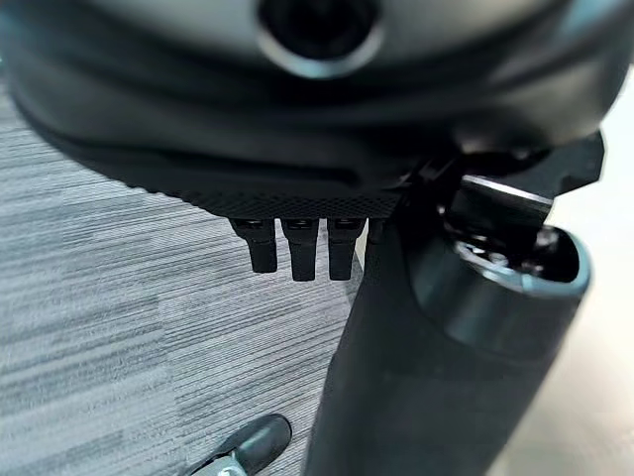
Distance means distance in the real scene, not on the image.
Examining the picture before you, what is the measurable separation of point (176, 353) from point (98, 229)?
0.292 metres

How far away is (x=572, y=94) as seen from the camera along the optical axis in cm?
4.8

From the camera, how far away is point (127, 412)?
1.679 ft

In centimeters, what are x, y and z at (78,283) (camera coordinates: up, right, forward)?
(-6.2, -46.9, 55.7)

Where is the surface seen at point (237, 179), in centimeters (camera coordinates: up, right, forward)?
(1.5, -2.0, 6.3)

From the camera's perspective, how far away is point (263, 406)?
55.3 centimetres

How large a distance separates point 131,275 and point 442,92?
2.199 feet

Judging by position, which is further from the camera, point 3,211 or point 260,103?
point 3,211

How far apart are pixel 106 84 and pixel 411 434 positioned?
97 millimetres

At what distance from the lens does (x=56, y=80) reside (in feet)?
0.145

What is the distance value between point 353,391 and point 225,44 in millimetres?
81

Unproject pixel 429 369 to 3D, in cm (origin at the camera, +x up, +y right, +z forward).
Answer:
(-2.7, 2.2, 6.8)

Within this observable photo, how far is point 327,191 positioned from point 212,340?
579 millimetres

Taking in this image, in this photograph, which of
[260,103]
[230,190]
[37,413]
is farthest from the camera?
[37,413]

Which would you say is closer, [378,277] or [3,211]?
[378,277]

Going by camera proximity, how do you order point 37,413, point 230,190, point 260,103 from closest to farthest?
point 260,103 < point 230,190 < point 37,413

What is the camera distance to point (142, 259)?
59.0cm

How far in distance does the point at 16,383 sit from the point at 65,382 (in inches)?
3.10

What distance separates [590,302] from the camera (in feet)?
0.854

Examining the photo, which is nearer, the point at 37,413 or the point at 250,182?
the point at 250,182

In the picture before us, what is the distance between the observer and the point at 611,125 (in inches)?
11.94

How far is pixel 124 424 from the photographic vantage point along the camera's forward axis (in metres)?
0.506

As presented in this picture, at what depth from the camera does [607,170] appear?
28.4 cm
